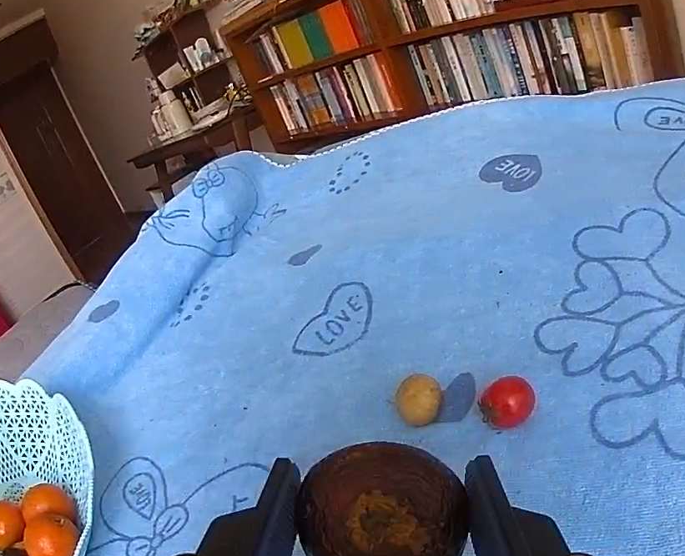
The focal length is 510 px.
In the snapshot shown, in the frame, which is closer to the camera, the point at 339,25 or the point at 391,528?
the point at 391,528

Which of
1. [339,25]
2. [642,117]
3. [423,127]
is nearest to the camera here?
[642,117]

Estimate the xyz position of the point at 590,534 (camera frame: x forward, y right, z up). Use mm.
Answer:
(176, 103, -105)

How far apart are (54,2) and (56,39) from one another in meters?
0.55

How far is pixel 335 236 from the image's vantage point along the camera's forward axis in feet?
1.65

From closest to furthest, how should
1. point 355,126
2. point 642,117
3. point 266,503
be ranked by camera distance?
1. point 266,503
2. point 642,117
3. point 355,126

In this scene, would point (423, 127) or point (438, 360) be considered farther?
point (423, 127)

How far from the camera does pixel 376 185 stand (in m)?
0.56

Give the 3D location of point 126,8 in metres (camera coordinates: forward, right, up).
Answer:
(2.997, -1.511, 1.901)

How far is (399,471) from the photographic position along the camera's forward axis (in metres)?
0.11

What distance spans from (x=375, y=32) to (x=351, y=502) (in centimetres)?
163.1

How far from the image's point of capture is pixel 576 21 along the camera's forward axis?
106.4 centimetres

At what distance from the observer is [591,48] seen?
42.44 inches

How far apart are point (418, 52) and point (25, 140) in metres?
5.01

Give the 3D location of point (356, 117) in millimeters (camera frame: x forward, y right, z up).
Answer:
(1847, 46, 596)

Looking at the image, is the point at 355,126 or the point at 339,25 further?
the point at 355,126

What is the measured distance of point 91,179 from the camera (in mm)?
5322

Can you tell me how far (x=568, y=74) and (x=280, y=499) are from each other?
4.481 feet

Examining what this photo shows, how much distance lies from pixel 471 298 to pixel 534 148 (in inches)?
9.47

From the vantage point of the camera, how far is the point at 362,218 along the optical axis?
19.99 inches

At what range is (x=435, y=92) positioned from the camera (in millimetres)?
1532

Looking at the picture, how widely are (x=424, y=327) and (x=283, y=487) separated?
244mm

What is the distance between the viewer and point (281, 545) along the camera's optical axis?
0.09 metres
